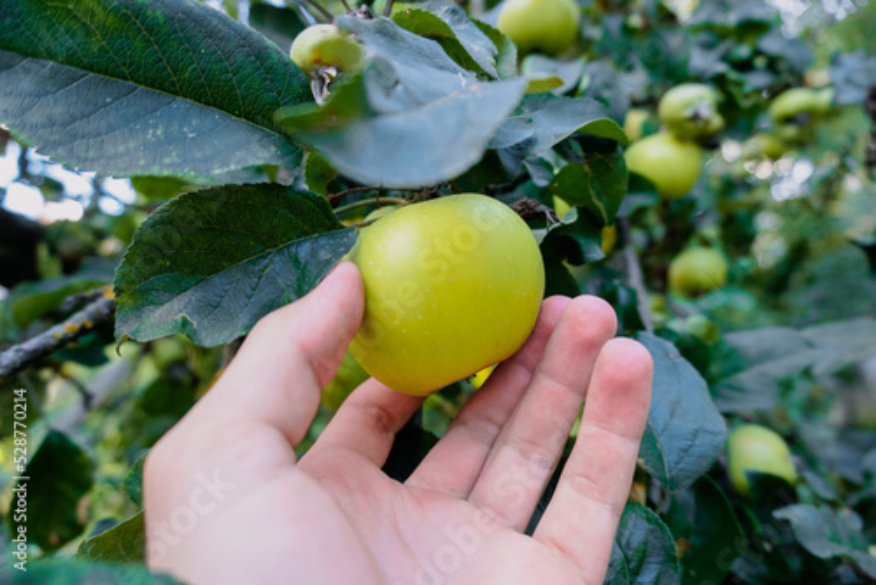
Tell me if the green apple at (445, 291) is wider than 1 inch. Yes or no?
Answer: yes
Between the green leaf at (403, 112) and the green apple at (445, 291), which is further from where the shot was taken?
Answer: The green apple is further.
